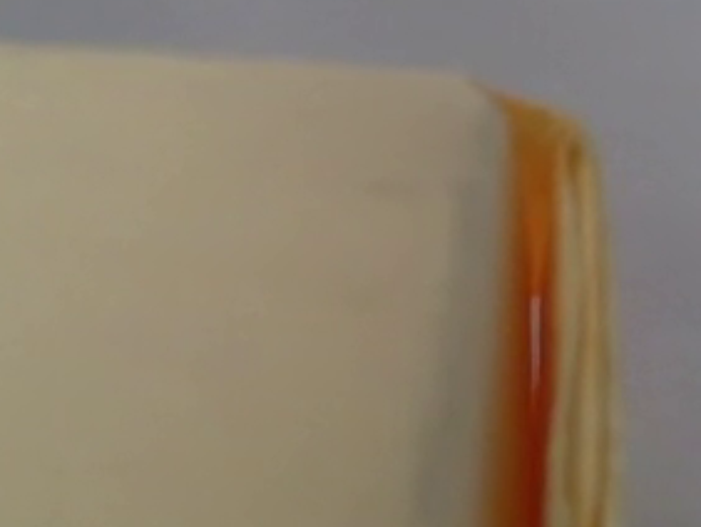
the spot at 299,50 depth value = 16 cm
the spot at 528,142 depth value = 14 cm
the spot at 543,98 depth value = 15 cm
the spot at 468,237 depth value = 14 cm
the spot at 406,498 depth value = 13 cm
